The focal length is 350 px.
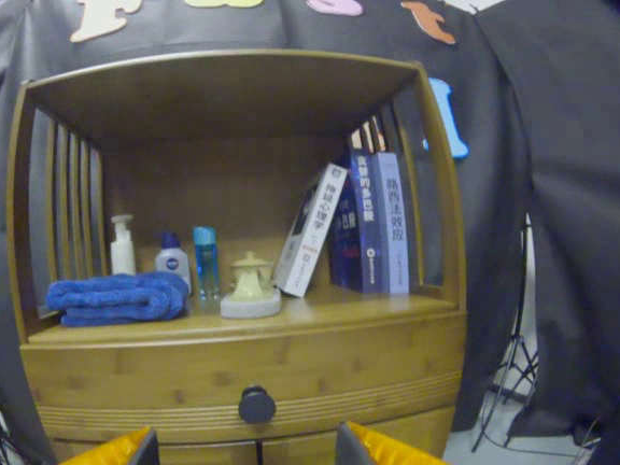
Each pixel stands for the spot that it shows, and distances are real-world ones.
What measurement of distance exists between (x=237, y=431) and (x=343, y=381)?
0.137m

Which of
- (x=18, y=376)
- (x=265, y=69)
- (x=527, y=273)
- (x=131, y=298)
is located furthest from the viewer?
(x=527, y=273)

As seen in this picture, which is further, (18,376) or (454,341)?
(18,376)

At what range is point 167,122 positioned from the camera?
0.584 meters

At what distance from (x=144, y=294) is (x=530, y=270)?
1.262 metres

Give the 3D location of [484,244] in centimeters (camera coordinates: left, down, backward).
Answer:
(-52.3, 1.7, -96.3)

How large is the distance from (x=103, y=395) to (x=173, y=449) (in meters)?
0.110

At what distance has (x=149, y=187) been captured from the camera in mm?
683

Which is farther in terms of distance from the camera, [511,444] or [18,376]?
[511,444]

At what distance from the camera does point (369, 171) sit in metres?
0.582

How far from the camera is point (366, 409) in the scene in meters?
0.364

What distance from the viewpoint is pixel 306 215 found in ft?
2.037

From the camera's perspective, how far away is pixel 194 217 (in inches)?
27.56

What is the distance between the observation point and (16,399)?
52.1 centimetres

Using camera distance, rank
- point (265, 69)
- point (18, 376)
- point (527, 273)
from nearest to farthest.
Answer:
point (265, 69) → point (18, 376) → point (527, 273)

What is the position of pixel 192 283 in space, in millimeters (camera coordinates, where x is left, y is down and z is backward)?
(229, 111, -652)

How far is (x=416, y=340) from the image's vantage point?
1.263ft

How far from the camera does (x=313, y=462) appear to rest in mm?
340

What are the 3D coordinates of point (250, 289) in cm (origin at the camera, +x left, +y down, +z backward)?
(7.2, 7.8, -41.7)

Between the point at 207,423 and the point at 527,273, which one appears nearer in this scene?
the point at 207,423

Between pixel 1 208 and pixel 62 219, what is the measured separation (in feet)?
1.085

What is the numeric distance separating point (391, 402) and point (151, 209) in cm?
60.3

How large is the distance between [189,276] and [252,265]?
0.130m
